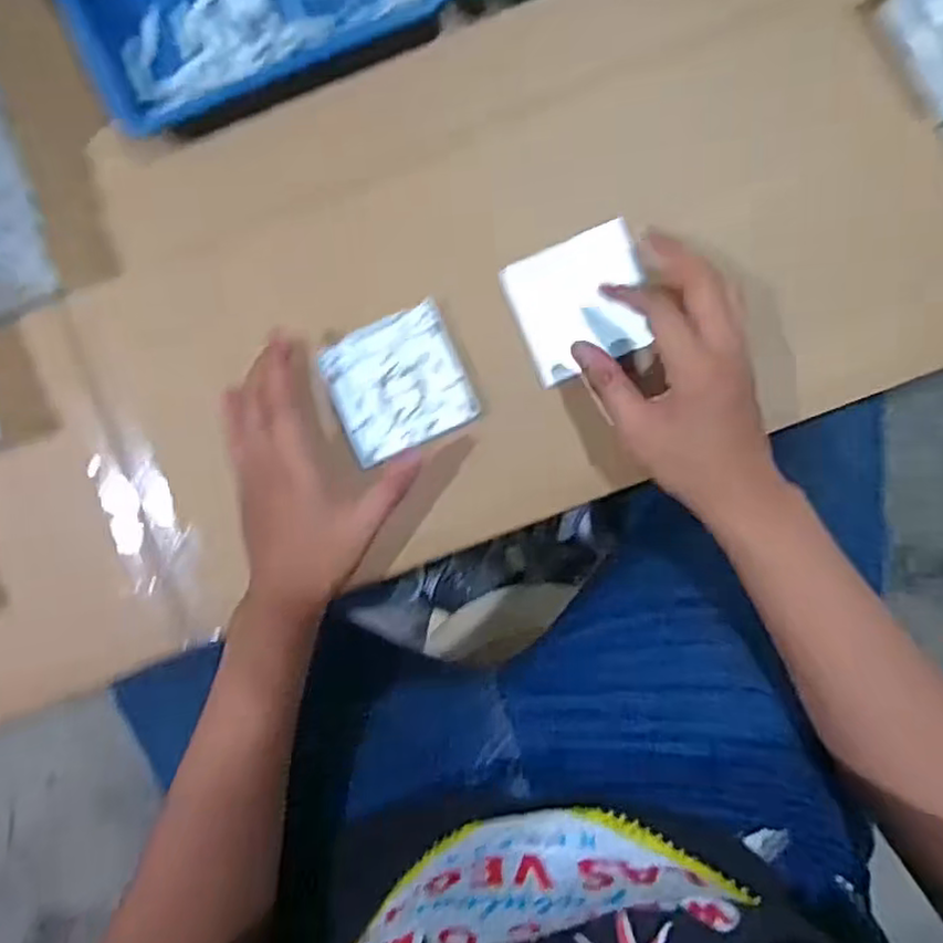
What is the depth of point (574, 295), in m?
0.50
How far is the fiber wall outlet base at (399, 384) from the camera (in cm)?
51.6
